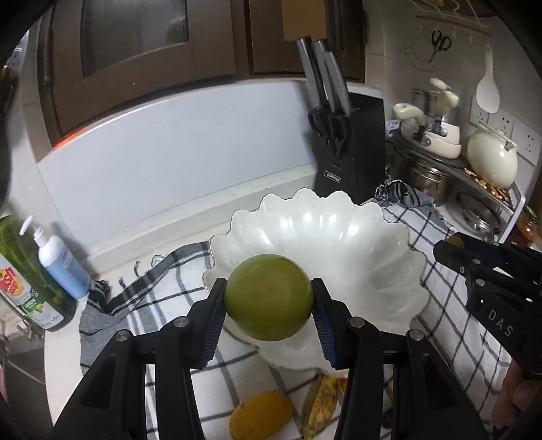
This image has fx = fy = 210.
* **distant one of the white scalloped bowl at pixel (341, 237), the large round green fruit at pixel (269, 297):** white scalloped bowl
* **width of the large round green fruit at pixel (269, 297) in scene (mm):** 43
